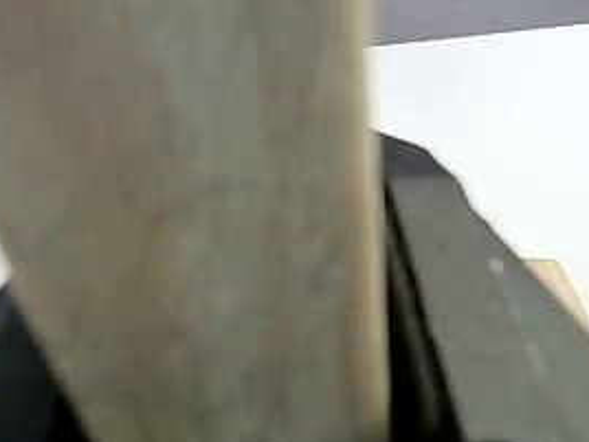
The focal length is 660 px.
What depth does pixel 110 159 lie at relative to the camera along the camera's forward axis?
0.151ft

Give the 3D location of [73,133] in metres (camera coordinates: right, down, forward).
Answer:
(-0.015, -0.006, 0.044)

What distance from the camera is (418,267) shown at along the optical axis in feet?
0.210

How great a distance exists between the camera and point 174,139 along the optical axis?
4.6cm

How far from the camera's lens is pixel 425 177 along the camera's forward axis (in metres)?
0.076

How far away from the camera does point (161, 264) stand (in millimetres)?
52

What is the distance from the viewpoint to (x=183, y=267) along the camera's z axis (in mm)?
53

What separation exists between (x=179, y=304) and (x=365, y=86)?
23 mm

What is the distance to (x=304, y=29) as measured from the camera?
0.143 ft

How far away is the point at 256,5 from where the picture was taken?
42 mm

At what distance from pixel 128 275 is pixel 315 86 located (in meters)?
0.021

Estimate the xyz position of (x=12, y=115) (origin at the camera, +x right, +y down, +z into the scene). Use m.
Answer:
(-0.019, -0.007, 0.043)

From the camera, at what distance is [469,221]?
0.070m

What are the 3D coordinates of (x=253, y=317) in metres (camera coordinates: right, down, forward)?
(-0.003, 0.008, 0.056)
